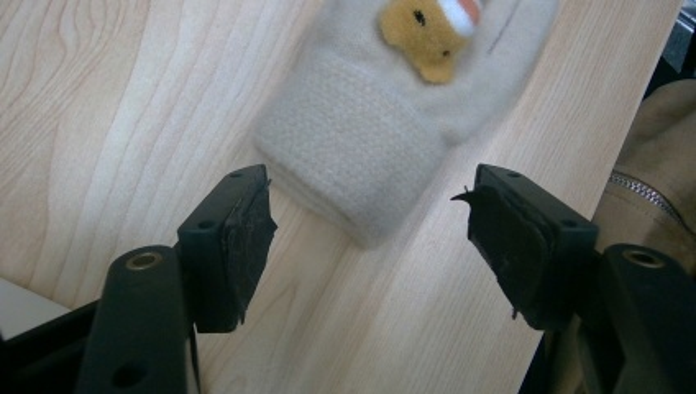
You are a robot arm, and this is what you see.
What's the camera depth reading for pixel (x=511, y=158)? Use a full sentence.

In camera coordinates, pixel (x=511, y=158) has a depth of 0.189 m.

Is pixel (x=573, y=58) further away from the camera than the cuff at pixel (x=343, y=176)? Answer yes or no.

yes

For this image, determine the depth of pixel (x=322, y=66). Use a full sentence.

Along the camera's viewing axis, pixel (x=322, y=66) is 0.155 m out.

